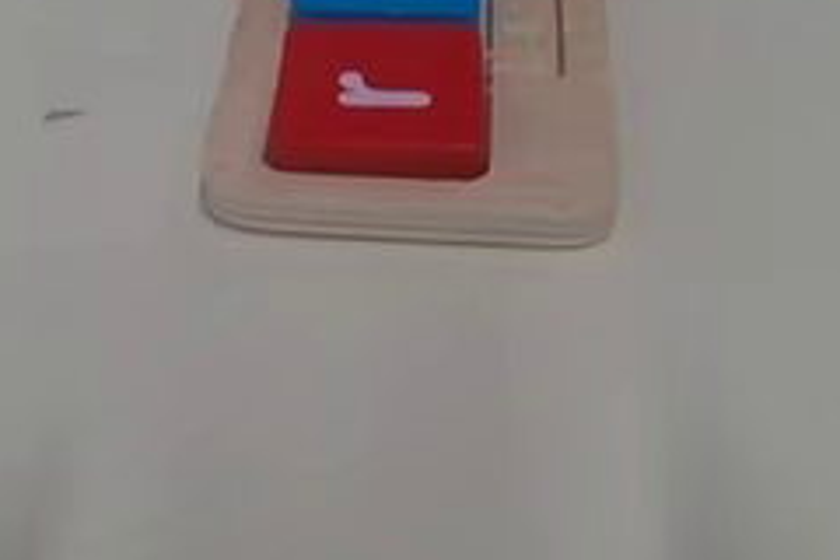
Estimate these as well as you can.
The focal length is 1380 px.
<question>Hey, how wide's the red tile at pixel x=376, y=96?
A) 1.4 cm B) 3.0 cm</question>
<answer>B</answer>
